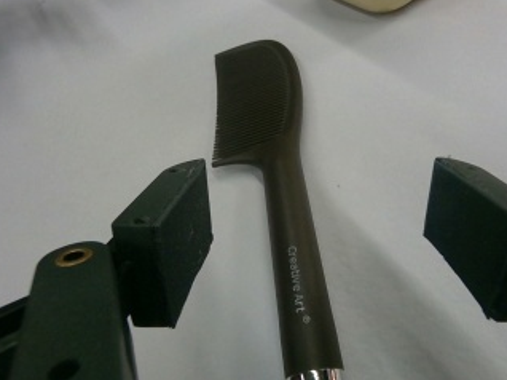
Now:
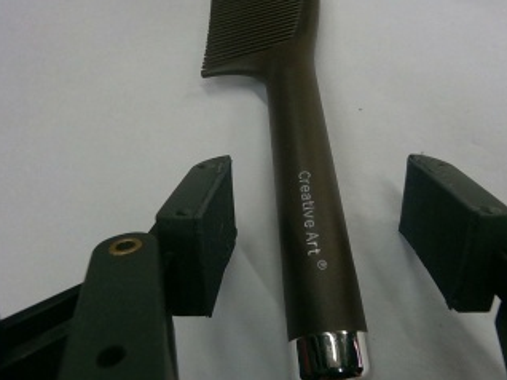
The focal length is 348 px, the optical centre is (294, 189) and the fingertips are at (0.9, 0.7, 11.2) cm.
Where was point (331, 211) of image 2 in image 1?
[313, 277]
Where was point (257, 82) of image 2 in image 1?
[256, 168]
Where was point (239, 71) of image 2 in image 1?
[242, 160]
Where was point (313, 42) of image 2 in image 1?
[298, 134]
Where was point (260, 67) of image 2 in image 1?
[257, 158]
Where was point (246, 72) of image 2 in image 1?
[247, 162]
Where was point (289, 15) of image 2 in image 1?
[278, 112]
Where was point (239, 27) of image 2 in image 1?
[240, 124]
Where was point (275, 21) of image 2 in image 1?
[268, 117]
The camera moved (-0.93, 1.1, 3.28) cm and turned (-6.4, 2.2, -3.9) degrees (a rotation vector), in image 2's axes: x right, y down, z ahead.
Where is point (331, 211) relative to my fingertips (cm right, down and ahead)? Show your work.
Same point in image 1: (313, 277)
Lens distortion: small
Corrected for the turn = (313, 277) rotated by (6.4, -2.2, 3.9) degrees = (295, 237)
Shift in x = 295 − 331 = -36 px
Pixels from centre = 295 − 294 = 1 px
Depth = (focal length × move right − pixels from centre × move ahead) / shift = (348 × (-0.93) − 1 × 3.28) / (-36) = (-323.64 − 3.28) / (-36) = -326.92 / (-36) = 9.1 cm
Right of the camera = (x − centre x) × depth / focal length = (331 − 294) × 9.1 / 348 = 1.0 cm
Down from the camera = (y − centre y) × depth / focal length = (211 − 189) × 9.1 / 348 = 0.6 cm
Offset = (right, down, depth) − fingertips = (1.0, 0.6, 9.1) − (0.9, 0.7, 11.2) = (0.1, -0.1, -2.1) cm
Between the fingers? yes
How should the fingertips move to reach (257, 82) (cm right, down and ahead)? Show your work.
Same point in image 1: (256, 168)
Lens distortion: small
Corrected for the turn = (256, 168) rotated by (6.4, -2.2, 3.9) degrees = (245, 125)
Shift in y = 125 − 82 = 43 px
Pixels from centre = 125 − 189 = -64 px
Depth = (focal length × move down − pixels from centre × move ahead) / shift = (348 × 1.1 − (-64) × 3.28) / 43 = (382.8 − (-209.92)) / 43 = 592.72 / 43 = 13.8 cm
Right of the camera = (x − centre x) × depth / focal length = (257 − 294) × 13.8 / 348 = -1.5 cm
Down from the camera = (y − centre y) × depth / focal length = (82 − 189) × 13.8 / 348 = -4.2 cm
Offset = (right, down, depth) − fingertips = (-1.5, -4.2, 13.8) − (0.9, 0.7, 11.2) = (-2.4, -4.9, 2.6) cm
Between the fingers? no
